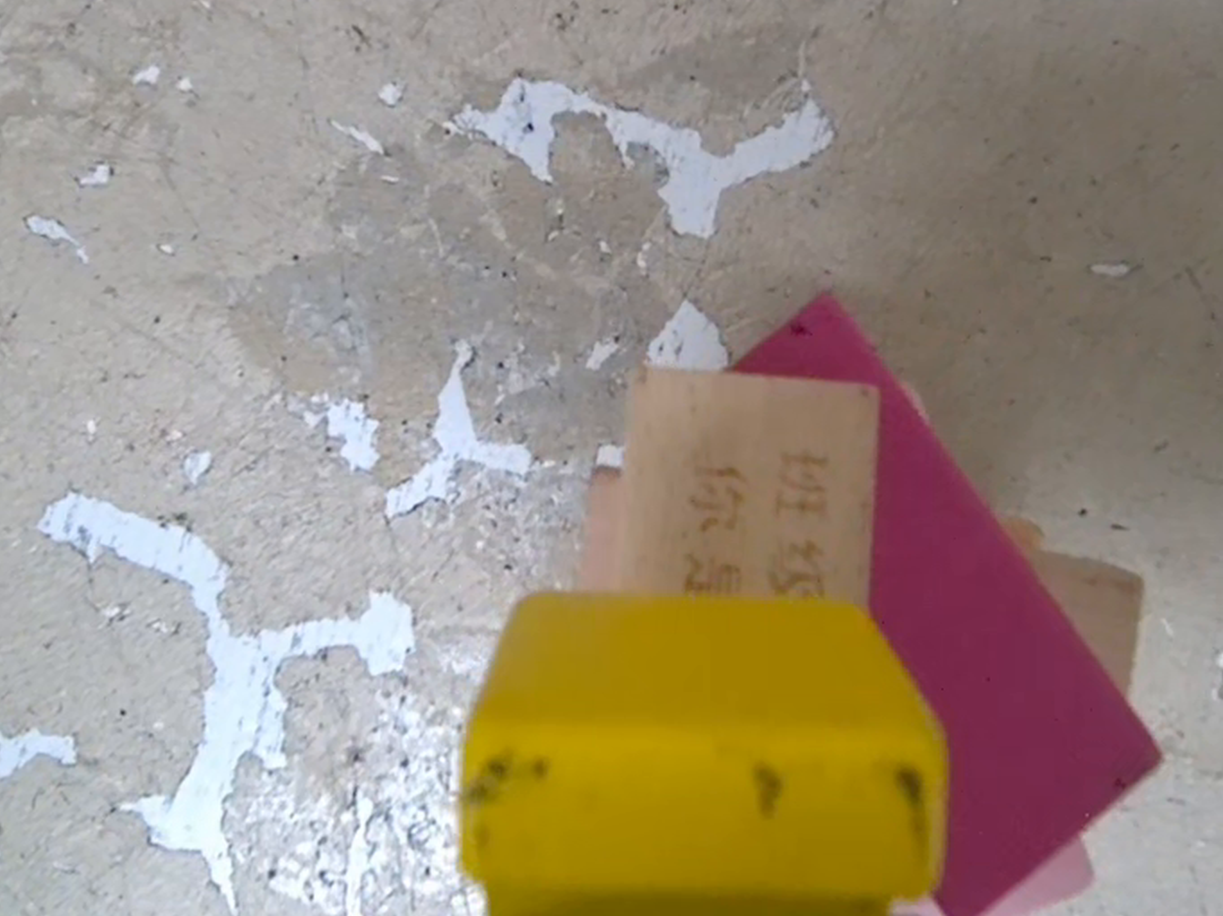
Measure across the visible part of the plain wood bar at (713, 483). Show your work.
Actual span ≈ 2.4 cm
Edge pixels: (622, 478), (873, 494)
Span in the image = √((873 - 622)² + (494 - 478)²) = 252 px
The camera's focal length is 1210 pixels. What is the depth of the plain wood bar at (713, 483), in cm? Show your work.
Depth = focal length × actual span / span in the image = 1210 × 2.4 / 252 = 11.5 cm
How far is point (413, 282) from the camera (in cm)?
22.4
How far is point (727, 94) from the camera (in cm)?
22.4
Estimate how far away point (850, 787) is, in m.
0.07
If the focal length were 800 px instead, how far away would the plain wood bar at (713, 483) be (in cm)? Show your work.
Depth = focal length × actual span / span in the image = 800 × 2.4 / 252 = 7.6 cm
